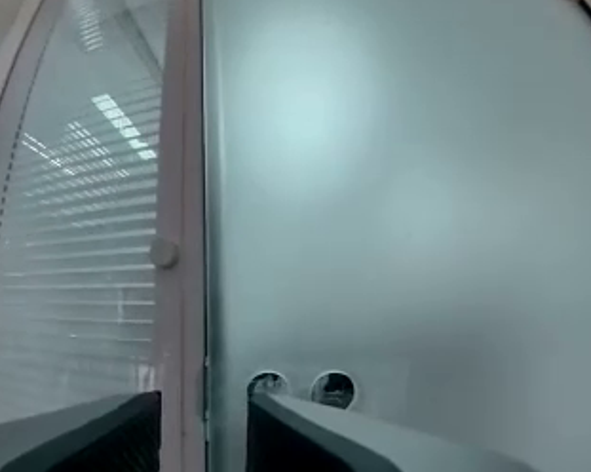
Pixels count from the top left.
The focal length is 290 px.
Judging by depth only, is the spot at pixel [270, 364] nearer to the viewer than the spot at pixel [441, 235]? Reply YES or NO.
YES
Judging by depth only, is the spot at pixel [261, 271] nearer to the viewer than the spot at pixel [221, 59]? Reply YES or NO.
YES
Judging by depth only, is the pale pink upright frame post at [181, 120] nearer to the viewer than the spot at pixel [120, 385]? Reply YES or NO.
NO
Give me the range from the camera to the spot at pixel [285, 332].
27 centimeters
